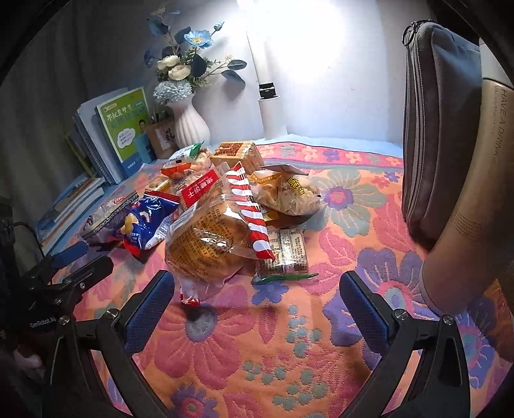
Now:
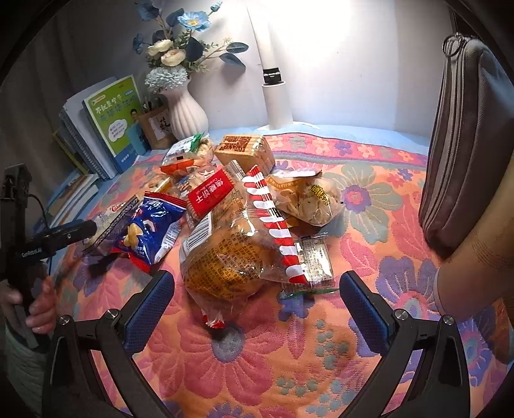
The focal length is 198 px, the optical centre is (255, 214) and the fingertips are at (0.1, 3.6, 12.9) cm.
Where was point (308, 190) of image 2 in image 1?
[285, 183]
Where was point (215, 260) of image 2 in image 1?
[192, 234]
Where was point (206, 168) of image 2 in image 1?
[202, 171]
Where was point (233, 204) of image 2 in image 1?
[215, 190]
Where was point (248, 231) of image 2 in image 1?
[223, 211]
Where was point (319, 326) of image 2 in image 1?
[291, 311]
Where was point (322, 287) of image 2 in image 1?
[295, 272]
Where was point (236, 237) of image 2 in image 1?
[212, 214]
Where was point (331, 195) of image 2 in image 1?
[309, 189]
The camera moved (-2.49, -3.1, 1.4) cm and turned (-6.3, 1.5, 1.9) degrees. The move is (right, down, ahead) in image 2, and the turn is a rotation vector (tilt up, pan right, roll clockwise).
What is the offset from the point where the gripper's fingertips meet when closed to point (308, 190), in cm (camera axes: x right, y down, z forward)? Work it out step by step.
In image 1: (285, 183)
Lens distortion: small
Corrected for the turn = (285, 183) rotated by (6.3, -1.5, -1.9) degrees = (279, 159)
Disparity in y = 159 − 190 = -31 px
Pixels from centre = 159 − 214 = -55 px
Depth = (focal length × move down − pixels from centre × move ahead) ÷ disparity = (198 × (-3.1) − (-55) × 1.4) ÷ (-31) = (-613.8 − (-77)) ÷ (-31) = -536.8 ÷ (-31) = 17.3 cm
Right of the camera = (x − centre x) × depth ÷ focal length = (308 − 255) × 17.3 ÷ 198 = 4.6 cm
Down from the camera = (y − centre y) × depth ÷ focal length = (190 − 214) × 17.3 ÷ 198 = -2.1 cm
From the fingertips = (right, down, depth) − fingertips = (4.6, -2.1, 17.3) − (0.1, 3.6, 12.9) = (4.5, -5.7, 4.4) cm
Is that point where the fingertips would close? no
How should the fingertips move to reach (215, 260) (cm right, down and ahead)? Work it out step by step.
In image 1: (192, 234)
Lens distortion: small
Corrected for the turn = (192, 234) rotated by (6.3, -1.5, -1.9) degrees = (187, 214)
Disparity in y = 214 − 260 = -46 px
Pixels from centre = 214 − 214 = 0 px
Depth = (focal length × move down − pixels from centre × move ahead) ÷ disparity = (198 × (-3.1) − 0 × 1.4) ÷ (-46) = (-613.8 − 0) ÷ (-46) = -613.8 ÷ (-46) = 13.3 cm
Right of the camera = (x − centre x) × depth ÷ focal length = (215 − 255) × 13.3 ÷ 198 = -2.7 cm
Down from the camera = (y − centre y) × depth ÷ focal length = (260 − 214) × 13.3 ÷ 198 = 3.1 cm
From the fingertips = (right, down, depth) − fingertips = (-2.7, 3.1, 13.3) − (0.1, 3.6, 12.9) = (-2.8, -0.5, 0.4) cm
Is that point where the fingertips would close? maybe
